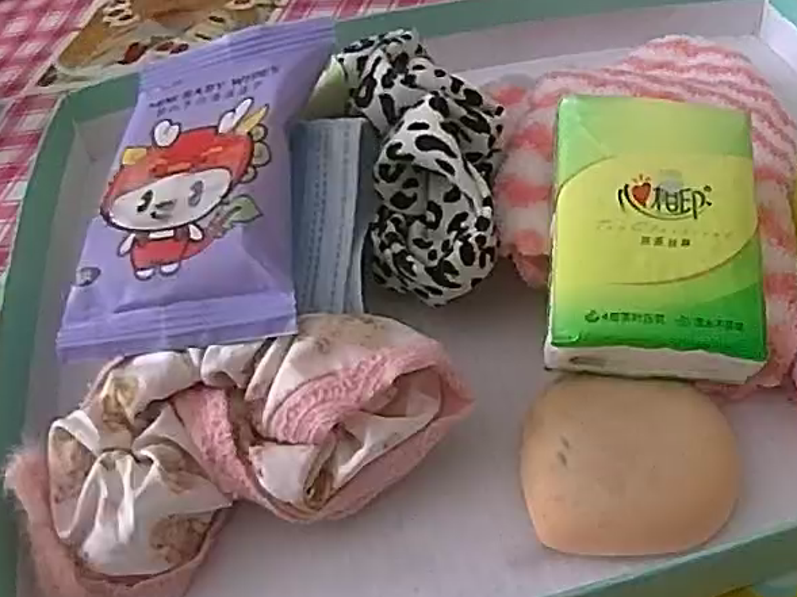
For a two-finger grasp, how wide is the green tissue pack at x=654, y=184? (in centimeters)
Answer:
4.7 centimeters.
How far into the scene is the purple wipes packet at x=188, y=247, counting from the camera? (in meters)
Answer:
0.172 meters.
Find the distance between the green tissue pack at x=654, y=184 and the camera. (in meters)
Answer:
0.180 meters.
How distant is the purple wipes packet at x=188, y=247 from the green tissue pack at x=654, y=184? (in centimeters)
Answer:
10.4 centimeters.
